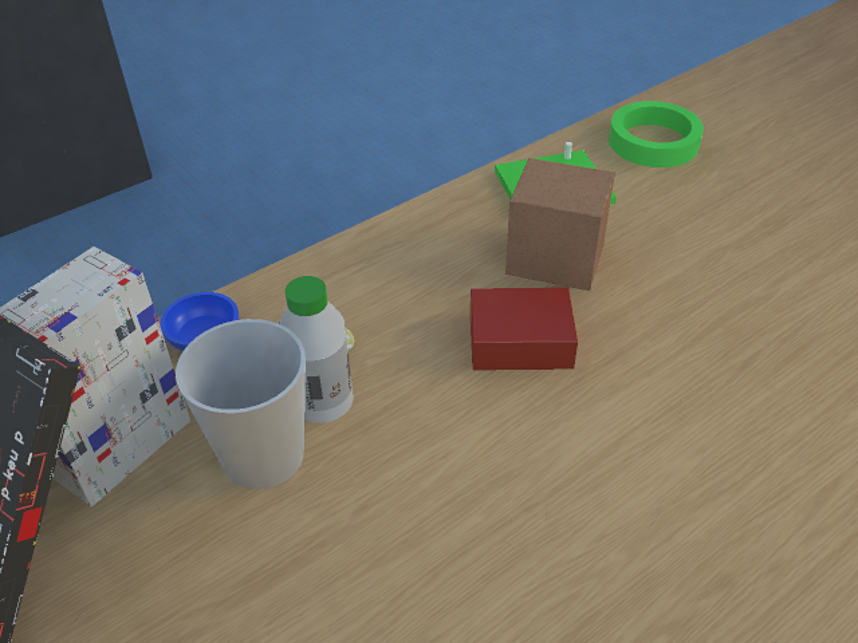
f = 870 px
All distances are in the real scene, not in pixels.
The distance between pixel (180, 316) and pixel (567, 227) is 35.5 centimetres.
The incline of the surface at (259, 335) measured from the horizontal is 82 deg.
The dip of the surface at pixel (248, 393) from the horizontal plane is 82 deg.
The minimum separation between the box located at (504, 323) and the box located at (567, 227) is 3.8 centimetres.
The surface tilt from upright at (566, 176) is 90 deg.
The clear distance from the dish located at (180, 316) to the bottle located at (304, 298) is 7.9 centimetres.
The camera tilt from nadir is 46 deg.
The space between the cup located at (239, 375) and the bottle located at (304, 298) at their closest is 0.3 centimetres.
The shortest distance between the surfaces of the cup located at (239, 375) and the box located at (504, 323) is 15.1 centimetres.
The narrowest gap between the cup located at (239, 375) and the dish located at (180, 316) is 8.6 centimetres.
